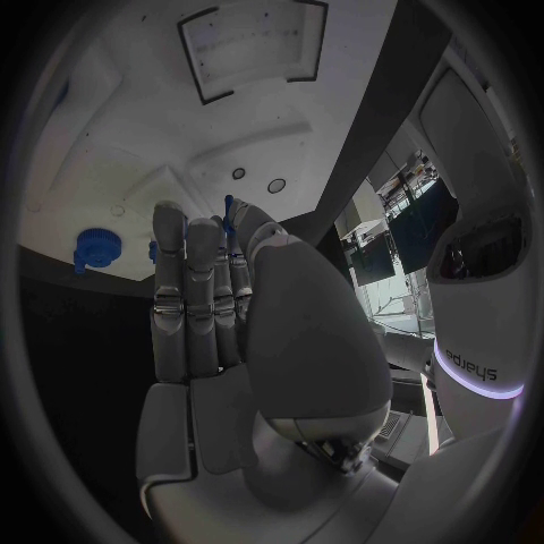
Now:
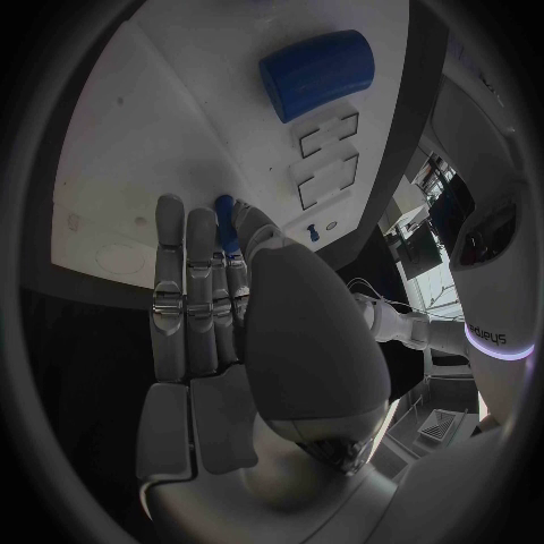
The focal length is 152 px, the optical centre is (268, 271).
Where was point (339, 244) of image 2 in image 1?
[289, 227]
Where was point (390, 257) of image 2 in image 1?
[344, 262]
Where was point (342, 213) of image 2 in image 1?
[295, 169]
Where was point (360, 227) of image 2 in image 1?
[319, 210]
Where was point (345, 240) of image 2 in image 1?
[297, 225]
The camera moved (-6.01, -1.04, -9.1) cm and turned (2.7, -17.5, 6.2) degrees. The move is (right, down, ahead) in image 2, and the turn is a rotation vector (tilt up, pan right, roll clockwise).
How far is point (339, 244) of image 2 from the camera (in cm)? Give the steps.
In image 1: (289, 227)
Lens distortion: too large to triangulate
Depth ≈ 38.4 cm
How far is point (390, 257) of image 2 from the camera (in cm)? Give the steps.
In image 1: (344, 262)
Lens distortion: too large to triangulate
Depth ≈ 118.9 cm
